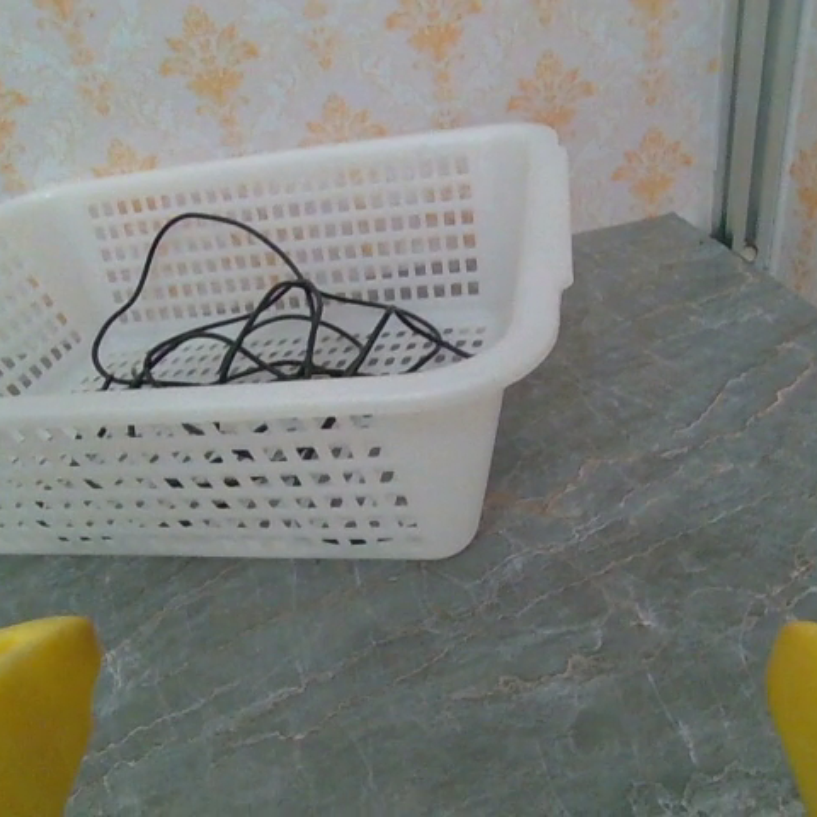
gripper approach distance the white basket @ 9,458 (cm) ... 11.5
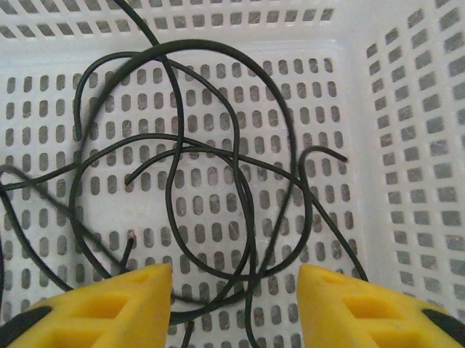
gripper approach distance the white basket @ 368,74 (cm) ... 9.8
